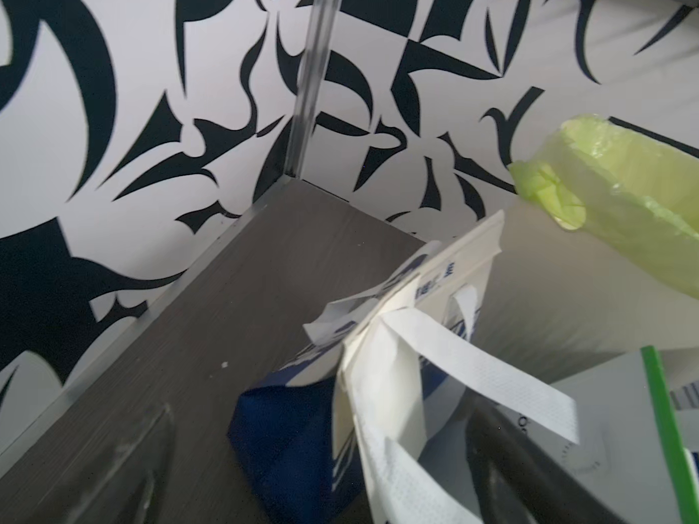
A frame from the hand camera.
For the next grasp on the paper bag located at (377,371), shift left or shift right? right
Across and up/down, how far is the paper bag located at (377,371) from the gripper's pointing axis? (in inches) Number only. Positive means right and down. [1.3, 1.9]
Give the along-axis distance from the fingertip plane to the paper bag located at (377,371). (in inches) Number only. 2.3
